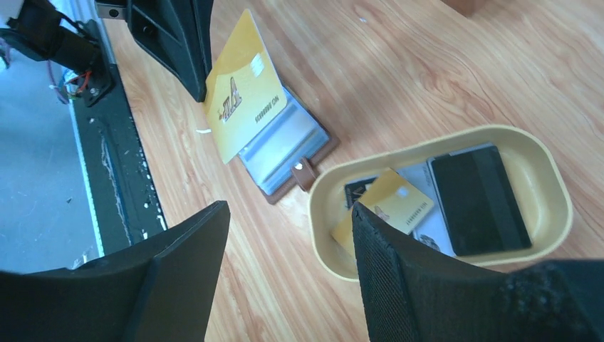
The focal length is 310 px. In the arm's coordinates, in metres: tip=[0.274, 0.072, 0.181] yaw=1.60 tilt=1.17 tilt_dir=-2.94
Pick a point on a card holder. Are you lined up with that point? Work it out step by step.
Card holder: pixel (290, 146)
Where the gripper would land if it went straight down: (359, 231)
Gap right in the picture: about -0.066 m
Gap up in the picture: about 0.091 m
Picture right, in the arm's axes = (cos(yaw), sin(yaw)) = (cos(1.60), sin(1.60)) = (-0.029, 1.000)
Picture up, in the arm's axes = (-sin(yaw), cos(yaw)) = (-1.000, -0.029)
Move = gap right * picture right + gap up * picture up = -0.066 * (-0.029, 1.000) + 0.091 * (-1.000, -0.029) = (-0.089, -0.069) m
New position = tip + move = (0.274, 0.072) + (-0.089, -0.069) = (0.185, 0.003) m
Distance to move = sqrt((-0.089)^2 + (-0.069)^2) = 0.113 m
Lined up (within 0.02 m)? 0.113 >= 0.02, so no
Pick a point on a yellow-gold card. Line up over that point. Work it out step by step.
Yellow-gold card: pixel (246, 101)
Where the gripper would land if it went straight down: (359, 231)
Gap right in the picture: about -0.022 m
Gap up in the picture: about 0.060 m
Picture right, in the arm's axes = (cos(yaw), sin(yaw)) = (cos(1.60), sin(1.60)) = (-0.029, 1.000)
Picture up, in the arm's axes = (-sin(yaw), cos(yaw)) = (-1.000, -0.029)
Move = gap right * picture right + gap up * picture up = -0.022 * (-0.029, 1.000) + 0.060 * (-1.000, -0.029) = (-0.059, -0.024) m
New position = tip + move = (0.274, 0.072) + (-0.059, -0.024) = (0.215, 0.048) m
Distance to move = sqrt((-0.059)^2 + (-0.024)^2) = 0.064 m
Already lined up (within 0.02 m)? 0.064 >= 0.02, so no
